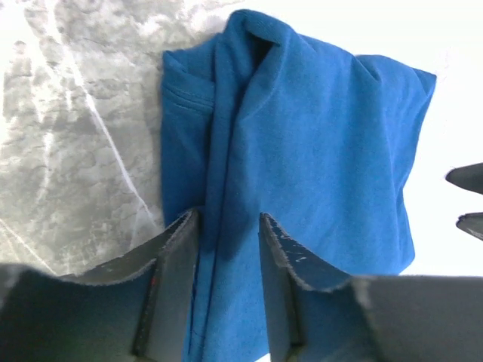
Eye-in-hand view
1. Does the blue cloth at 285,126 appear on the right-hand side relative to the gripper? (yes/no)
yes
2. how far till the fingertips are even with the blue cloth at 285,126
3.8 cm
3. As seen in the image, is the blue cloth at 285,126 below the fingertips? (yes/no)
no
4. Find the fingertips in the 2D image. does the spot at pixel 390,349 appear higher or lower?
lower
